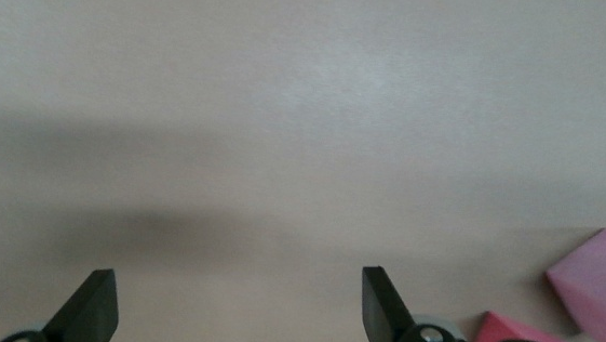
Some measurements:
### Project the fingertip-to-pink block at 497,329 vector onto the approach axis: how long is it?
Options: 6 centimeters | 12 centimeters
12 centimeters

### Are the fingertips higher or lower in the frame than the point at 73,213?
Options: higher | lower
lower

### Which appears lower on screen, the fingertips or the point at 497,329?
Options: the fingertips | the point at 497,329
the point at 497,329

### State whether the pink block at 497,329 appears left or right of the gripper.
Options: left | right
right

